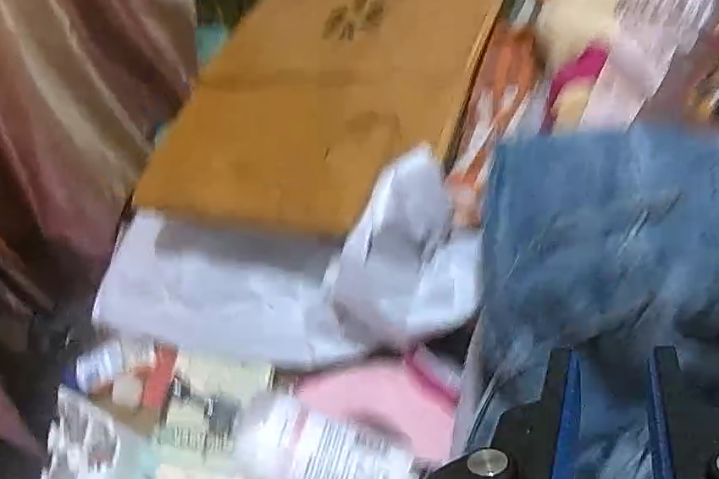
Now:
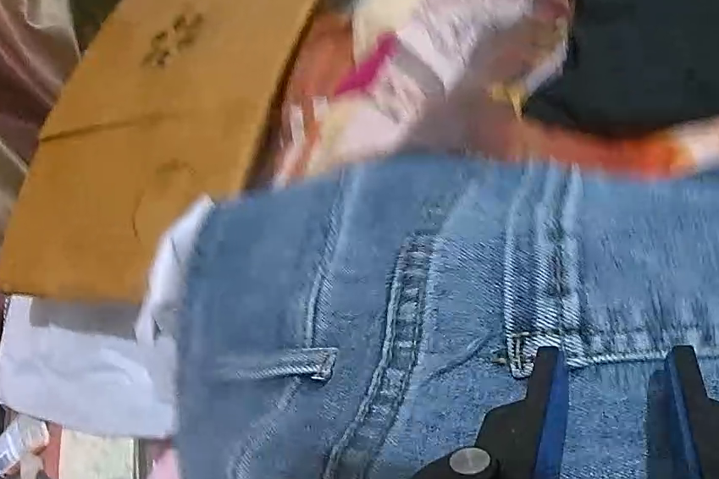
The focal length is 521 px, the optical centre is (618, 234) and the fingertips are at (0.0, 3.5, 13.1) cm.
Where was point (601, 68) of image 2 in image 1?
out of view
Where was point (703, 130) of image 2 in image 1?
out of view
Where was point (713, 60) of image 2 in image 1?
out of view
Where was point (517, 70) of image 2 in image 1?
[702, 86]
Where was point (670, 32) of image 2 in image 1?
out of view
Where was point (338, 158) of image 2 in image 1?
[593, 124]
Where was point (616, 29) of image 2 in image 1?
out of view
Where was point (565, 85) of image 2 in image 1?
out of view
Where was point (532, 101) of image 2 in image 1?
[718, 112]
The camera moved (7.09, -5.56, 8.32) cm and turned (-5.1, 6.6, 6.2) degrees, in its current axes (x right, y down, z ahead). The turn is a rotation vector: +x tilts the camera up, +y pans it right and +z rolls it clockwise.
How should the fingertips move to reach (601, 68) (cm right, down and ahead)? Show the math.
In image 1: out of view, so can't triangulate
Estimated depth ≈ 29.5 cm
Right of the camera ≈ -1.0 cm
Down from the camera ≈ -9.8 cm
Offset = (right, down, depth) - fingertips = (-1.0, -9.8, 29.5) - (0.0, 3.5, 13.1) = (-1.0, -13.3, 16.4) cm
If I closed now, would that point be between the fingertips? no
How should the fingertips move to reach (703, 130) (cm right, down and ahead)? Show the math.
In image 1: out of view, so can't triangulate
Estimated depth ≈ 27.9 cm
Right of the camera = (x - centre x) × depth / focal length = (703 - 618) × 27.9 / 521 = 4.6 cm
Down from the camera = (y - centre y) × depth / focal length = (130 - 234) × 27.9 / 521 = -5.6 cm
Offset = (right, down, depth) - fingertips = (4.6, -5.6, 27.9) - (0.0, 3.5, 13.1) = (4.6, -9.1, 14.8) cm
If I closed now, would that point be between the fingertips? no
